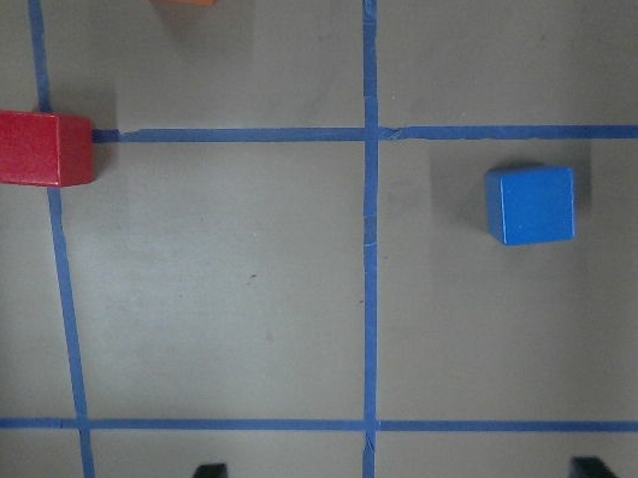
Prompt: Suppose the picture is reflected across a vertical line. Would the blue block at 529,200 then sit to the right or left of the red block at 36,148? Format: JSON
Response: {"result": "left"}

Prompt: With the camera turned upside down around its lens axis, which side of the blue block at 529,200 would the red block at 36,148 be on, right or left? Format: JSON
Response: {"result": "right"}

